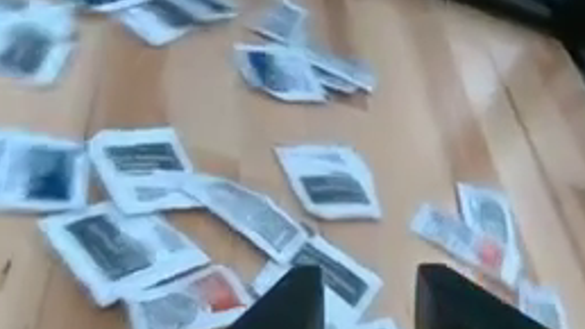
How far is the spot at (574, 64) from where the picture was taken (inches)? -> 26.1 in
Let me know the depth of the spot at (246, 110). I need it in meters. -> 0.425 m
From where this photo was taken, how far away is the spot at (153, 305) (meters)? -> 0.296 m
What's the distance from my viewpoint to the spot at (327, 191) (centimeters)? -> 39.4 cm
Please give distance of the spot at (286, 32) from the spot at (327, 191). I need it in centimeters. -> 15.2 cm
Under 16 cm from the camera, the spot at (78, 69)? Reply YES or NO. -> NO
